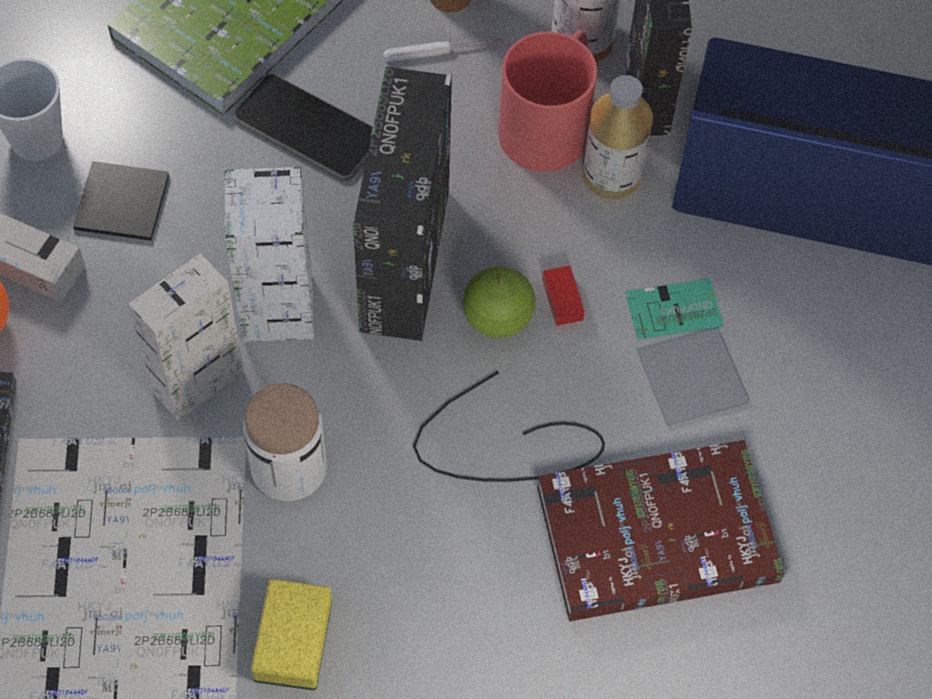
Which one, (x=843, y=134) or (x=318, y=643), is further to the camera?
(x=843, y=134)

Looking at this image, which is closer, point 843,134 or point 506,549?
point 506,549

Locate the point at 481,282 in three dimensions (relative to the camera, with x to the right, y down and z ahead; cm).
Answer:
(1.5, -6.3, 173.3)

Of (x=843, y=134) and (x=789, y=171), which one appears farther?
(x=843, y=134)

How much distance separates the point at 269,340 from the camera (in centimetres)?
176.6

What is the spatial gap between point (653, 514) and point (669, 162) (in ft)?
1.312

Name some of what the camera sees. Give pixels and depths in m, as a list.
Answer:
- card (673, 308): 1.793 m
- screwdriver (426, 50): 1.920 m

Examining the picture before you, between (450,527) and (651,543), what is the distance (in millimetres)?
183

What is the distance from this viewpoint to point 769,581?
165.2cm

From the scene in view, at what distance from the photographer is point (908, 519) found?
1694mm

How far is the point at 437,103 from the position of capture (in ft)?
5.460

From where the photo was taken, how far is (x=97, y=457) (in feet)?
5.594

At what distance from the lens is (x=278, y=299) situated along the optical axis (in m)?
1.698

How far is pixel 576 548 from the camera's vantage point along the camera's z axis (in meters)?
1.648

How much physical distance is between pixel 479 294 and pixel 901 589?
1.538 ft

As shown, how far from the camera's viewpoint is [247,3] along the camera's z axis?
1.929m

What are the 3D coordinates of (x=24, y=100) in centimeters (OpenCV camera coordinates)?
(-44.3, -25.0, 185.4)

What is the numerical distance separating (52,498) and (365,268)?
35.5cm
